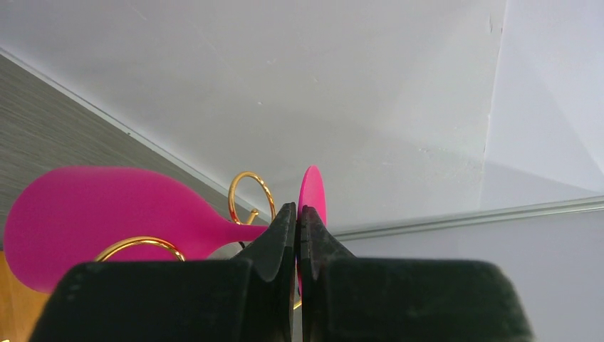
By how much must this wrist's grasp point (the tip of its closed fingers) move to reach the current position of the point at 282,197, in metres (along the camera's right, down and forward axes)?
(-0.049, 0.051, 0.677)

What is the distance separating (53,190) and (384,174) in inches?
25.35

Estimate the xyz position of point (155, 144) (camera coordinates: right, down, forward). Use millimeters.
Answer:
(-280, -51, 586)

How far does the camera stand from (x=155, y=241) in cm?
16.0

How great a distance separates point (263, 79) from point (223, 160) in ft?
0.83

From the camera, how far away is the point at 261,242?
9.5cm

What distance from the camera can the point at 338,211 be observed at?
0.92 meters

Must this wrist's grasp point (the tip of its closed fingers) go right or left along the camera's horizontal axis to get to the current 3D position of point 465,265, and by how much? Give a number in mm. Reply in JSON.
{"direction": "right", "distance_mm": 21}

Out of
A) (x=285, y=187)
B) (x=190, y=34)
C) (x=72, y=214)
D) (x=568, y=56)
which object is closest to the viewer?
(x=72, y=214)

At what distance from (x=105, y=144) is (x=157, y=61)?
16.9 centimetres

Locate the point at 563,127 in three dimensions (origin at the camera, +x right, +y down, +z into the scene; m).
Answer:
(0.492, -0.083, 0.571)

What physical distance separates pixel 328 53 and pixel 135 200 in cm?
33.3

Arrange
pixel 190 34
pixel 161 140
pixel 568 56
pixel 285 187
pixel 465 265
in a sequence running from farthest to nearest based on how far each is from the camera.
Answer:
pixel 285 187 → pixel 161 140 → pixel 568 56 → pixel 190 34 → pixel 465 265

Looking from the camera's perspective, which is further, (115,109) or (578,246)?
(578,246)

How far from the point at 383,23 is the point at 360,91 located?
117mm

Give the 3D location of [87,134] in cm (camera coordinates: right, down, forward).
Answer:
(-32.5, -5.7, 46.2)

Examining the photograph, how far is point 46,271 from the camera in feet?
0.51

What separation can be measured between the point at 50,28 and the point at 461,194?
895 millimetres

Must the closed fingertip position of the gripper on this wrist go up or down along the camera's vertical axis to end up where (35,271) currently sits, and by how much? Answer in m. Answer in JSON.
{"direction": "down", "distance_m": 0.033}

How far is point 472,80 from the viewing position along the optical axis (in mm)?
468

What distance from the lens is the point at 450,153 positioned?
25.37 inches

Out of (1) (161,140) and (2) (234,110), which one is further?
(1) (161,140)

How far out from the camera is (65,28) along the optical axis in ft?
1.23

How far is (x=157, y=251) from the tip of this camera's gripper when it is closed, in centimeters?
7.9

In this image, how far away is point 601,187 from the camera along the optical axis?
0.78 meters

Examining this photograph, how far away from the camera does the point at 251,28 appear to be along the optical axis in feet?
1.25
